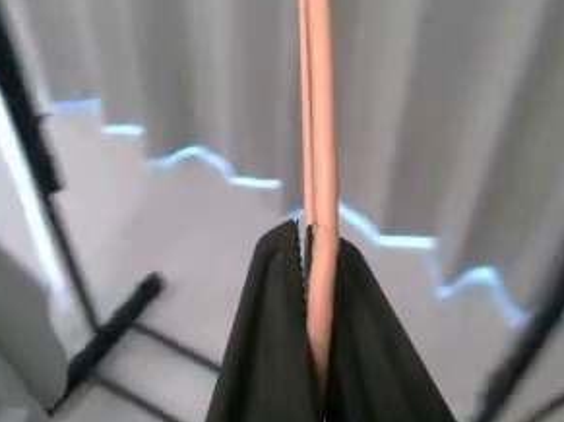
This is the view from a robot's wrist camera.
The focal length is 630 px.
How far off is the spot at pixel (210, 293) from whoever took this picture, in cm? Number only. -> 141
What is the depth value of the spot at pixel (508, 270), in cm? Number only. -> 136
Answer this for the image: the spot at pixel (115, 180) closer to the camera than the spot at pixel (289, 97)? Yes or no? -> no
